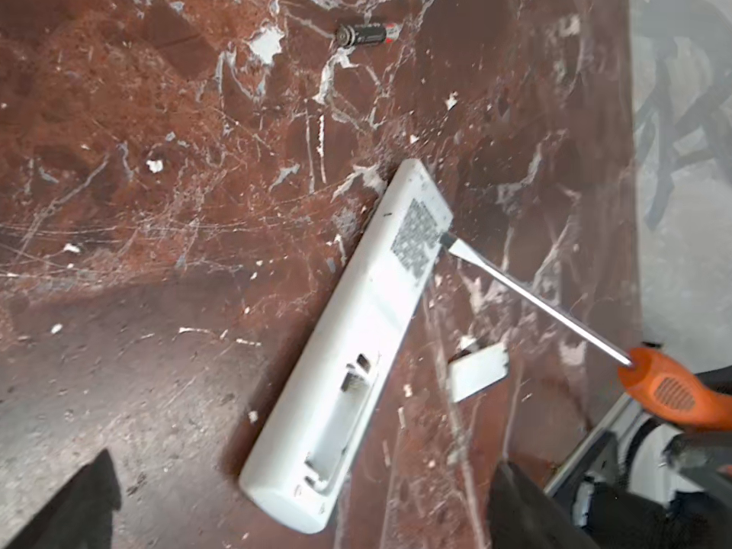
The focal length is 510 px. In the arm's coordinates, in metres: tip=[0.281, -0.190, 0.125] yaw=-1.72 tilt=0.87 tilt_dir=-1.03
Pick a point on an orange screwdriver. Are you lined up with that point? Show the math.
Orange screwdriver: at (675, 396)
Going straight down, the gripper lands at: (69, 369)
Gap right in the picture ≈ 0.194 m
Gap up in the picture ≈ -0.020 m
Picture right, in the arm's axes = (cos(yaw), sin(yaw)) = (cos(-1.72), sin(-1.72)) = (-0.149, -0.989)
Picture up, in the arm's axes = (-sin(yaw), cos(yaw)) = (0.989, -0.149)
Move = gap right × picture right + gap up × picture up = 0.194 × (-0.149, -0.989) + (-0.020) × (0.989, -0.149) = (-0.049, -0.189) m
New position = tip + move = (0.281, -0.190) + (-0.049, -0.189) = (0.232, -0.379) m
Distance to move = √((-0.049)² + (-0.189)²) = 0.195 m
Lined up (within 0.02 m)? 0.195 ≥ 0.02, so no
